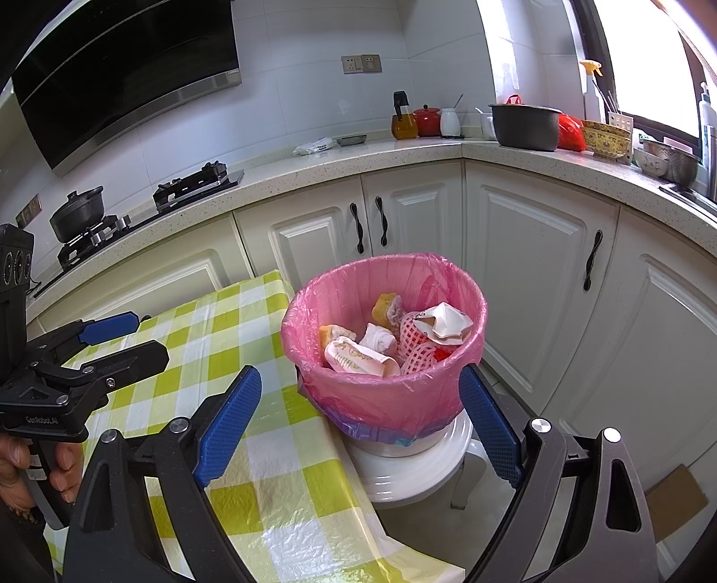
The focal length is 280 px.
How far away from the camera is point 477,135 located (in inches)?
30.57

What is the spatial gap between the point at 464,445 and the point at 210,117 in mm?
1267

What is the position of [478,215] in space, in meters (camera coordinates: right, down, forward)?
(0.327, -0.224, 0.690)

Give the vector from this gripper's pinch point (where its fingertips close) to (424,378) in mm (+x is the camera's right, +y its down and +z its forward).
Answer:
(54, 33, 95)

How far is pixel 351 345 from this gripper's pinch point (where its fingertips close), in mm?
223

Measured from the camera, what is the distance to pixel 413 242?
73.6 cm

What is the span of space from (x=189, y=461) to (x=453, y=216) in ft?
2.612

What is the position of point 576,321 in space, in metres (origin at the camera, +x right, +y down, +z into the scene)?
(0.480, 0.055, 0.471)

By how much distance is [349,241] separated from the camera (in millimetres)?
666

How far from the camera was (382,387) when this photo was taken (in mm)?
226

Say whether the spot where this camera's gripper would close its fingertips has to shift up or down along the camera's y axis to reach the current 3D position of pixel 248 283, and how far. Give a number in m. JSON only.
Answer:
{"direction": "up", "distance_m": 0.065}

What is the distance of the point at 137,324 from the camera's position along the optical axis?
0.607 feet

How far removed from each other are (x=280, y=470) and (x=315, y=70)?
125.9cm

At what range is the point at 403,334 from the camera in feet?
1.262

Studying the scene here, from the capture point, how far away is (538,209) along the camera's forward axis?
48.9 centimetres

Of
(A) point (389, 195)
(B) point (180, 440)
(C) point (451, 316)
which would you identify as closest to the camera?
(B) point (180, 440)

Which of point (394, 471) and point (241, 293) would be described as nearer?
point (394, 471)

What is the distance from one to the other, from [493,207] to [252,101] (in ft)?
3.132

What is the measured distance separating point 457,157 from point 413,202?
0.566 ft

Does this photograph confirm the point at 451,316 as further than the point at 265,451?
Yes

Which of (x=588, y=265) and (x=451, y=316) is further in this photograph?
(x=588, y=265)

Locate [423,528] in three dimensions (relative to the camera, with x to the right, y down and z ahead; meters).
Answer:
(0.182, 0.663, 0.571)

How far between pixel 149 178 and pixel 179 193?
0.430 meters

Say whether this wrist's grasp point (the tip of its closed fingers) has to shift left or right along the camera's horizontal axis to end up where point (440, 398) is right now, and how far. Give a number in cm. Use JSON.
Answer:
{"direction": "right", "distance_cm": 7.7}

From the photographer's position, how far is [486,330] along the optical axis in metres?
0.844

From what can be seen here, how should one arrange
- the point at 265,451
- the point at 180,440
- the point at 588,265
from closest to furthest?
the point at 180,440, the point at 265,451, the point at 588,265

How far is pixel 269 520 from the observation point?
18.9cm
